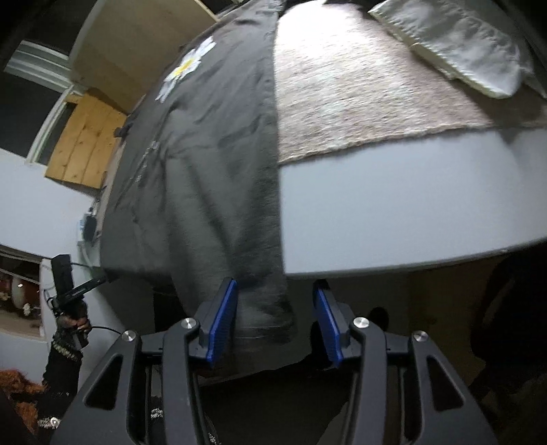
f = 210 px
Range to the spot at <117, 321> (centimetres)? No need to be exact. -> About 59 cm.
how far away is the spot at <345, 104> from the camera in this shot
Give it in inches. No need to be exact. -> About 4 in.
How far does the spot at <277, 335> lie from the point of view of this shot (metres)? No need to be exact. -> About 0.11 m.
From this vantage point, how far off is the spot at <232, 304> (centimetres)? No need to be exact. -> About 10 cm.
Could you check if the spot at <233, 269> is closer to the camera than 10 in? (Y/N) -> Y.
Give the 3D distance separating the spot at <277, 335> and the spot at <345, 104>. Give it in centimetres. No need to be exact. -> About 15 cm.
